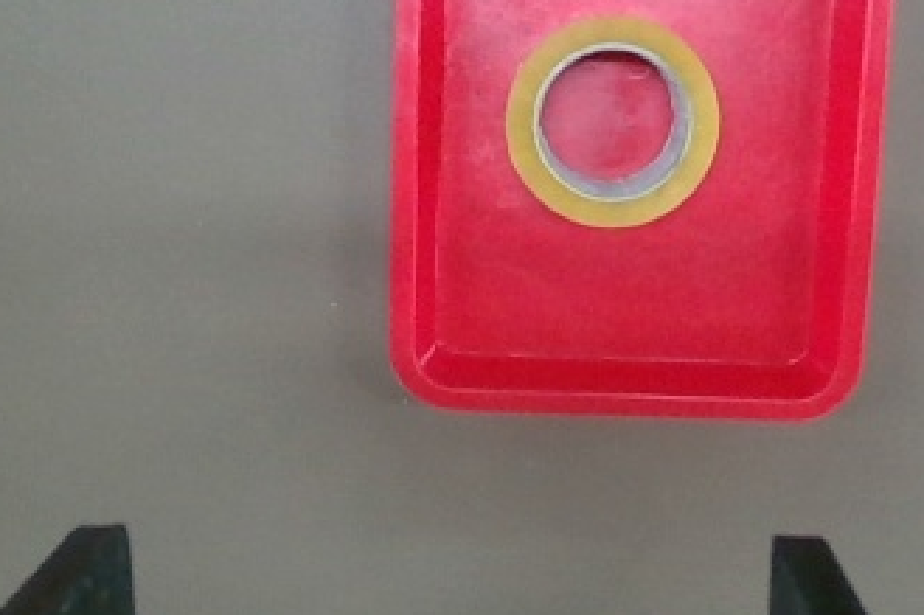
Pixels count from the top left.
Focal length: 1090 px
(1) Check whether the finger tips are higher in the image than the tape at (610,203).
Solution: no
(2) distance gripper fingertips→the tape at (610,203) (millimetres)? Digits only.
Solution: 443
